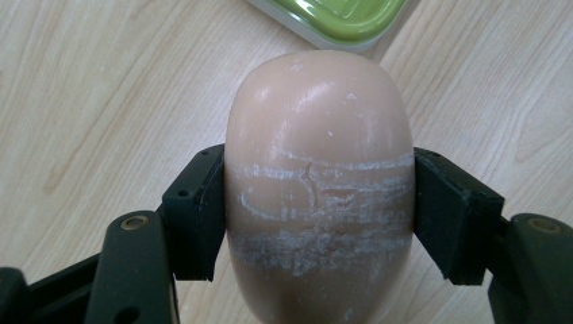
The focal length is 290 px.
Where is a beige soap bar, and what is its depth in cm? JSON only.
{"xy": [319, 153], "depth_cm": 6.7}
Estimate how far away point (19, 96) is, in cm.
17.2
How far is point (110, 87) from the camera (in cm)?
16.8
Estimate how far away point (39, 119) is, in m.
0.173
